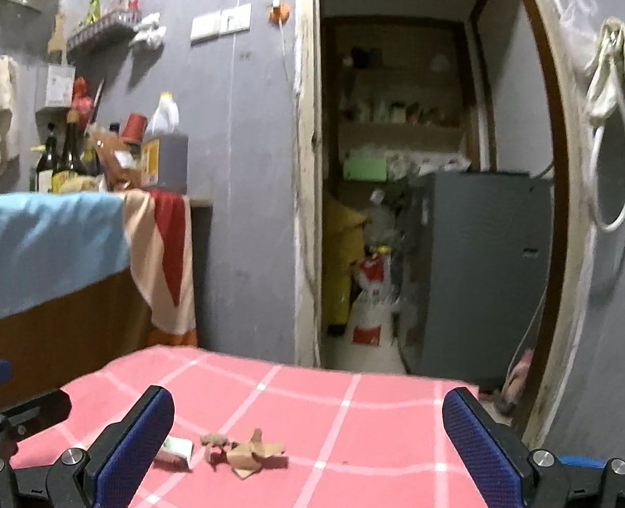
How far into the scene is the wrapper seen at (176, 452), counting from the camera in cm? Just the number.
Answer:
22.6
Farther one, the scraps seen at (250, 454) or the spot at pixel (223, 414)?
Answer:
spot at pixel (223, 414)
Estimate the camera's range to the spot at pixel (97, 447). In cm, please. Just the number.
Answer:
6.0
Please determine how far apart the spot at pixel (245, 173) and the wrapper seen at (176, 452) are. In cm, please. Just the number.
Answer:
62.3
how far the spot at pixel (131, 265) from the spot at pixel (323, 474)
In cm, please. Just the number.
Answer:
42.4
